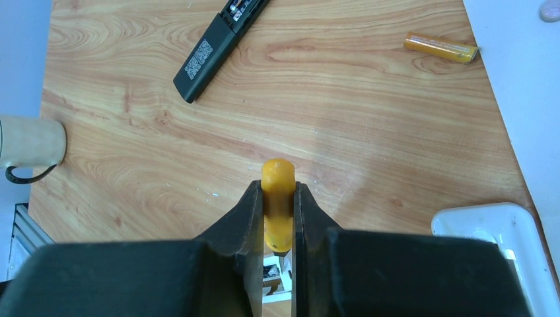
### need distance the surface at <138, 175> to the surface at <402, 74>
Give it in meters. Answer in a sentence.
The estimated distance from the surface at <402, 74> to the surface at <138, 175> is 0.333 meters.

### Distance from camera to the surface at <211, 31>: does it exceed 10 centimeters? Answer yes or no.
Yes.

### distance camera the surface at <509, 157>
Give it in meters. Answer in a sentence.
In this image, the depth of the surface at <509, 157> is roughly 0.164 meters.

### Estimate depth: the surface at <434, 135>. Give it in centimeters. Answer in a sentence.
Along the camera's viewing axis, the surface at <434, 135> is 18.6 centimeters out.

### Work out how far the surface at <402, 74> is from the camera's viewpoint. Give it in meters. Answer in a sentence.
In camera coordinates, the surface at <402, 74> has a depth of 0.198 meters.

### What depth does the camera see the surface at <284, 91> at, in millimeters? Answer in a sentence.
The surface at <284, 91> sits 251 millimeters from the camera.

